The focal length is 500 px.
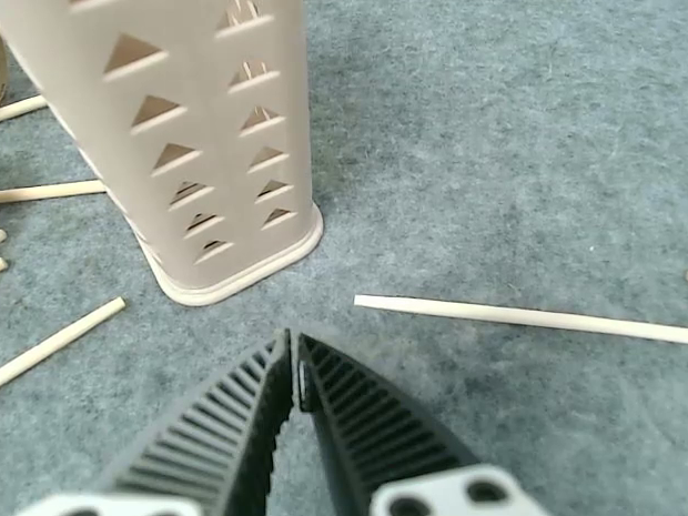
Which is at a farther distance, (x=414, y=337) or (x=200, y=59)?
(x=414, y=337)

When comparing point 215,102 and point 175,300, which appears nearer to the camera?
point 215,102

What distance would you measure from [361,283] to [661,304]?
0.109 metres

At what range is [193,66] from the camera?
0.107 meters

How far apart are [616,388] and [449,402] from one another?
0.185 feet

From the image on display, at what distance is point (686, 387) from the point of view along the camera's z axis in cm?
17.4

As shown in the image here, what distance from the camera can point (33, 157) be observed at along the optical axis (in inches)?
8.42

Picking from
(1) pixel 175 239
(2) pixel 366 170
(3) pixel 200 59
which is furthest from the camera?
(2) pixel 366 170

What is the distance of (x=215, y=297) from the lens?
0.600ft

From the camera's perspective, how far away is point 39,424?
166mm

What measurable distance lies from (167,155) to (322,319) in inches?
3.28

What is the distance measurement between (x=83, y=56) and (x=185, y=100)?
24 mm

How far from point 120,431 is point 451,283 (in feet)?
0.409

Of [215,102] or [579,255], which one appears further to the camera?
[579,255]

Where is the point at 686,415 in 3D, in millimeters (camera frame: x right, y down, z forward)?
(114, 53, 171)

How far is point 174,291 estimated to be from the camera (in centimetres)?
18.1

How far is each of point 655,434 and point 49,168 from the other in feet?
0.822

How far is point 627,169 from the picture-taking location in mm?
209

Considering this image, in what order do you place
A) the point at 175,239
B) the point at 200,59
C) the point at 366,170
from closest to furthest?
the point at 200,59
the point at 175,239
the point at 366,170

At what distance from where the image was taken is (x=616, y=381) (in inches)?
6.85

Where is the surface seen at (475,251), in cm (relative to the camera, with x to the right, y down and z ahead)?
(5.0, -0.3, 19.4)

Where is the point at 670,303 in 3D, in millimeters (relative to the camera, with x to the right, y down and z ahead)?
(119, 17, 187)

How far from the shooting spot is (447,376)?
173mm
